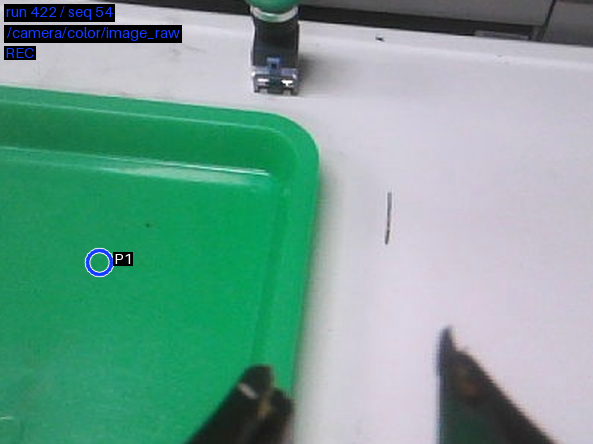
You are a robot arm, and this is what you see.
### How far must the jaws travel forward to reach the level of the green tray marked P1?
Estimated 268 mm.

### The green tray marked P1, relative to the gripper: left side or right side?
From what I can see, left.

